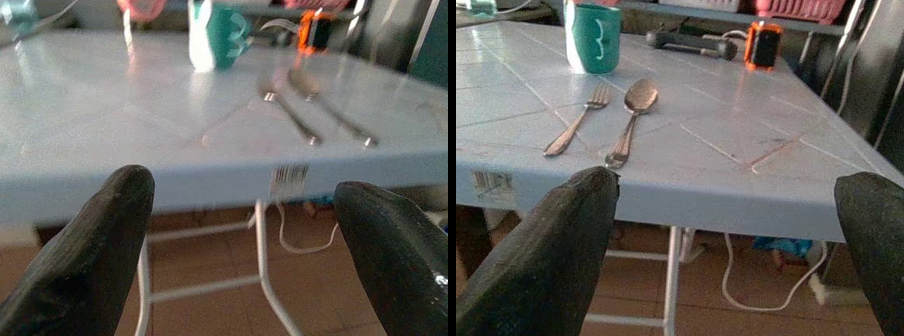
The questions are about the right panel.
Q1. From the camera, how far is the fork near (579,119)? Give it in inches. Leave out the unit.
A1. 14.3

Q2. depth from camera for the surface at (492,85)
Give it in inches. Leave out the unit.
A2. 17.1

Q3. Which is closer: the surface at (698,145), the surface at (648,206)?
A3. surface at (648,206)

